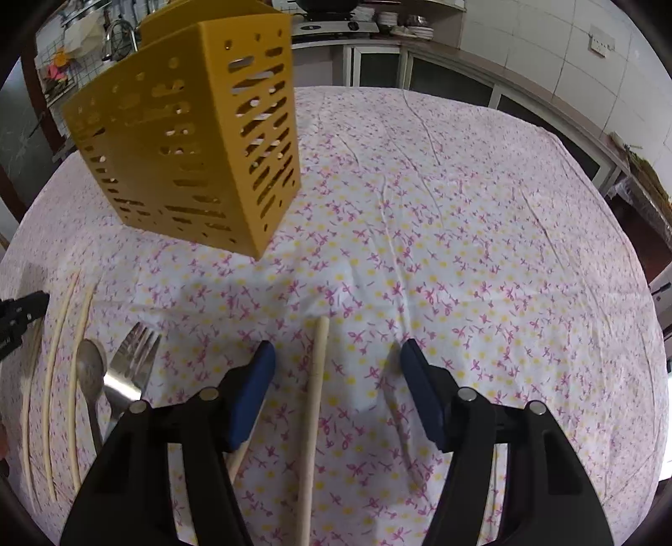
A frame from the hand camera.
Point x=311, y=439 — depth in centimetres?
10.0
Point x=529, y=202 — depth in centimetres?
18.4
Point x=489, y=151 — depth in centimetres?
22.6
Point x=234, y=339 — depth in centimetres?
12.4
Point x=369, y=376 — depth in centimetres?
11.6
